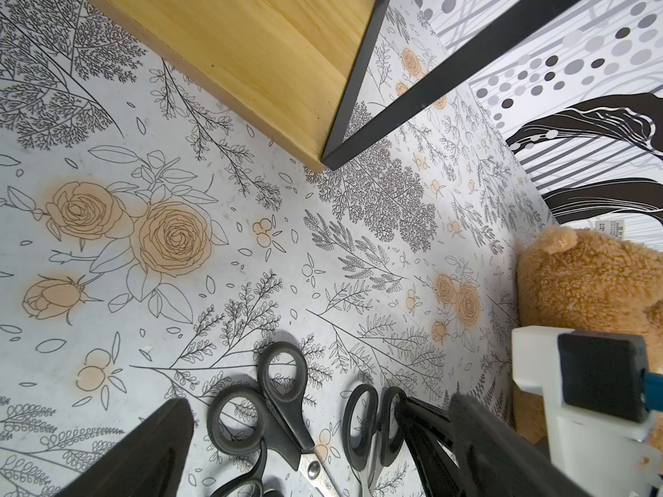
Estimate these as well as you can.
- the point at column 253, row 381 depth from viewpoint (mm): 165
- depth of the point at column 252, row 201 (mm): 179
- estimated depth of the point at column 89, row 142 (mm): 133
